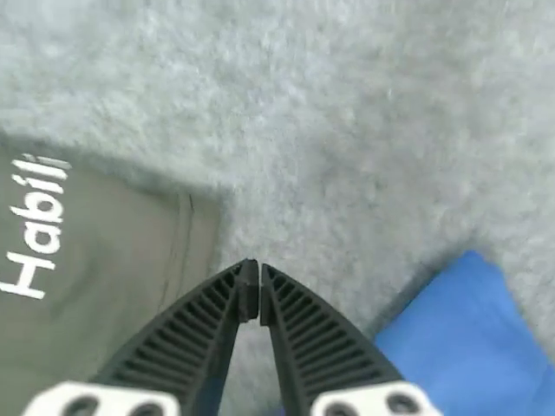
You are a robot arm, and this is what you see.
I'm wondering how far point (x=401, y=289) is from point (x=115, y=54). Report lengths in centimetres.
Straight line: 18.6 cm.

Compute the depth of point (x=299, y=188) in camera coordinates. Report lengths in centimetres.
Roughly 20.0 cm from the viewpoint.

What's the distance to point (x=232, y=389) from the camera position (centimetres)?
Approximately 20.7 cm.

